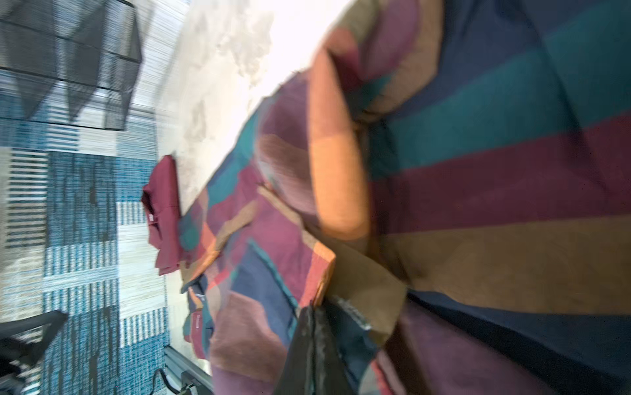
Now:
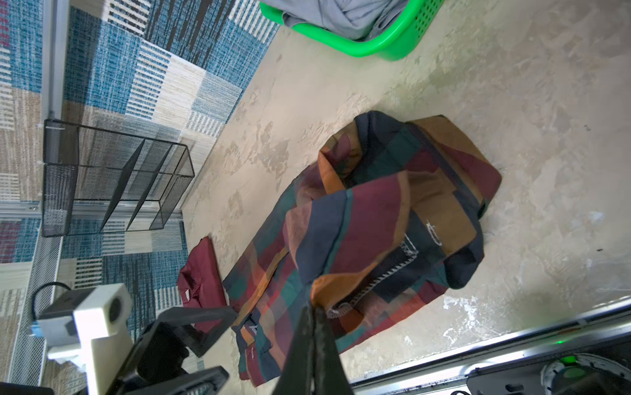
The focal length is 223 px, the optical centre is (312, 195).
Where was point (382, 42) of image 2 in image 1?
out of view
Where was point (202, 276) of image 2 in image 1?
[161, 204]
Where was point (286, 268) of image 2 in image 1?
[237, 251]
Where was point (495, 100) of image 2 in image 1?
out of view
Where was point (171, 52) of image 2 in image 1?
out of view
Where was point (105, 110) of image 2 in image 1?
out of view
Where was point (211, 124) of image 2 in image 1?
out of view
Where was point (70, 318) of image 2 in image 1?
out of view
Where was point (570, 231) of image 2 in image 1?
out of view
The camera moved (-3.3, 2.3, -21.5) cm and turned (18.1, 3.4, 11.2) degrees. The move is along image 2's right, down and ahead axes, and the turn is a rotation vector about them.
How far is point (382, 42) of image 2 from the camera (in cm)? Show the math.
Match in image 1: out of view, so can't triangulate
Estimated depth ≈ 26.3 cm
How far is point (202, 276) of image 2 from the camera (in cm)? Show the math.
Match in image 1: (161, 204)
Lens distortion: small
Without the rotation = (161, 204) rotated by (-18.1, -3.4, -11.2) degrees = (138, 316)
Shift in x = 138 - 202 = -64 px
Pixels from centre = 138 - 312 = -174 px
Depth = (focal length × move right - pixels from centre × move ahead) / shift = (223 × (-3.3) - (-174) × (-21.5)) / (-64) = (-735.9 - 3741) / (-64) = -4476.9 / (-64) = 70.0 cm
